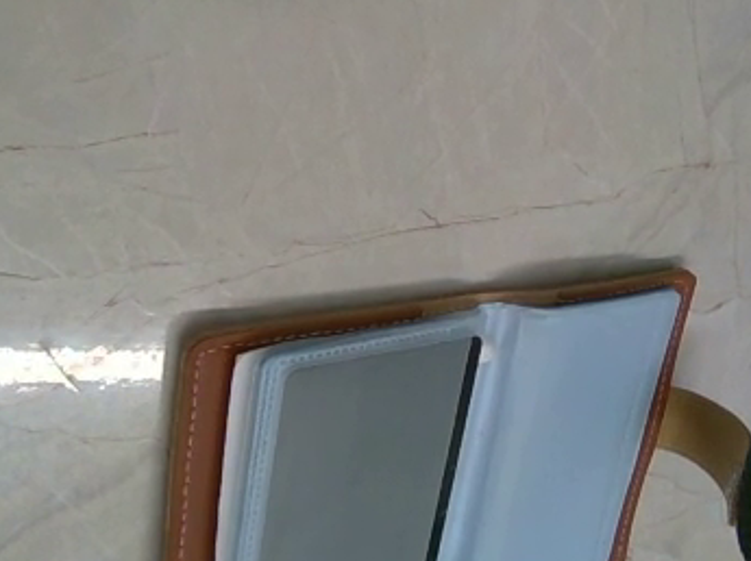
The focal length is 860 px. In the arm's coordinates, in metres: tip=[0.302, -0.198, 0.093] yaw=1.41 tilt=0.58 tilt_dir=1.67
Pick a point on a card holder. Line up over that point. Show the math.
Card holder: at (397, 468)
Where the gripper would land: (92, 245)
Offset right in the picture ≈ 0.061 m
Offset up in the picture ≈ -0.066 m
Picture right, in the arm's axes = (cos(yaw), sin(yaw)) = (cos(1.41), sin(1.41)) = (0.160, 0.987)
Picture up, in the arm's axes = (-sin(yaw), cos(yaw)) = (-0.987, 0.160)
Move = offset right × picture right + offset up × picture up = 0.061 × (0.160, 0.987) + (-0.066) × (-0.987, 0.160) = (0.075, 0.050) m
Target = tip + move = (0.302, -0.198) + (0.075, 0.050) = (0.377, -0.148) m
Length of the move = √(0.075² + 0.050²) = 0.090 m
Lined up before moving (within 0.02 m)? 0.090 ≥ 0.02, so no
